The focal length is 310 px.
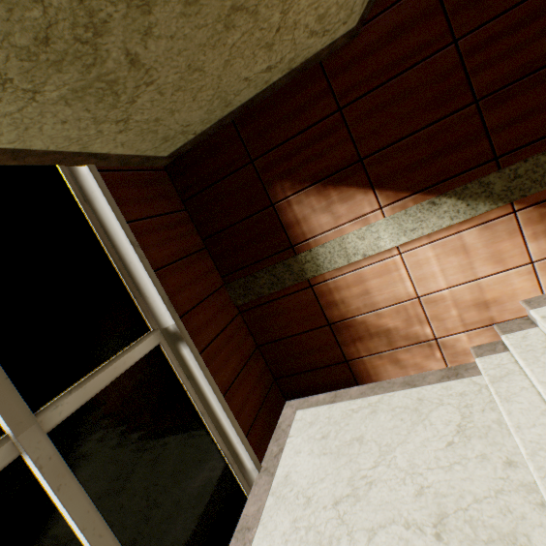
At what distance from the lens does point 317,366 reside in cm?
380

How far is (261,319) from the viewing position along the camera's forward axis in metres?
3.84

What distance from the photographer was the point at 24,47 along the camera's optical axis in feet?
4.29

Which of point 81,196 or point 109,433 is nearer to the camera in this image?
point 109,433

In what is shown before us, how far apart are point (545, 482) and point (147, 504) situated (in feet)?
8.50

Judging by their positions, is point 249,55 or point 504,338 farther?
point 504,338

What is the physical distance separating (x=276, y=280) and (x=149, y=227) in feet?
4.78

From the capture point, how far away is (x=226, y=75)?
227cm

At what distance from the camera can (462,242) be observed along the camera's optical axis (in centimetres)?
288

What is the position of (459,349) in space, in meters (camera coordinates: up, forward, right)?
(-0.80, 3.20, 1.94)

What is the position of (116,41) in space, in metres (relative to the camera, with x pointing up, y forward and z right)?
(1.12, 1.49, -0.75)

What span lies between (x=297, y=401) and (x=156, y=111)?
139 inches

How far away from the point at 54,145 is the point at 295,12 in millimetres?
1816

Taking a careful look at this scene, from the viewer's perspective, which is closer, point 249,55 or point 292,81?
point 249,55

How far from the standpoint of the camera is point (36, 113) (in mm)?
1736

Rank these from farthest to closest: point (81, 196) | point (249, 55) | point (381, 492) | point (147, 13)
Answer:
1. point (81, 196)
2. point (381, 492)
3. point (249, 55)
4. point (147, 13)

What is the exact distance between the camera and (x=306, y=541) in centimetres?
231

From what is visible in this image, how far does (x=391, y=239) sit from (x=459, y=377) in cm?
154

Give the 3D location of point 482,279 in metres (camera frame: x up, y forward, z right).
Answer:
(-0.06, 2.92, 2.01)

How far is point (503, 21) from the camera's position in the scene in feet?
7.61

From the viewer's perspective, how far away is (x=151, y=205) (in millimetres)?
3190

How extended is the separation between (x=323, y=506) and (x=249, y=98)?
356cm

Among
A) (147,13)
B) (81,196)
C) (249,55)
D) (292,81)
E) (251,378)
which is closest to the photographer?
(147,13)
